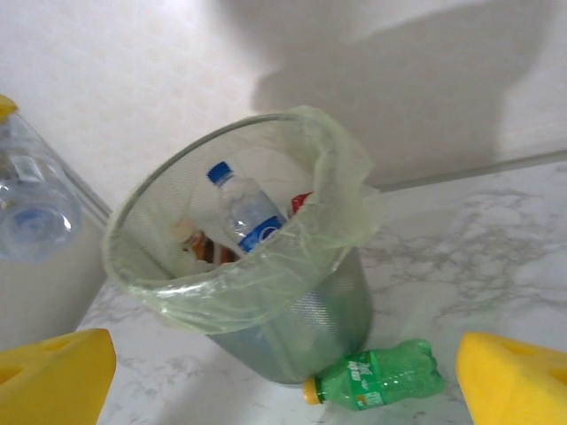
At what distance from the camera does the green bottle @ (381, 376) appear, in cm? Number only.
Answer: 38.7
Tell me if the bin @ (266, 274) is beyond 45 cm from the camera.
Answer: No.
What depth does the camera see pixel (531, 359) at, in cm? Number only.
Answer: 7.4
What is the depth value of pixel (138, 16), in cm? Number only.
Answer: 54.5
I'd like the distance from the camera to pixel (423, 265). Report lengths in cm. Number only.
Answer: 53.1
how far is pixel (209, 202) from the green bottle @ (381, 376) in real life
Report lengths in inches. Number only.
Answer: 12.4
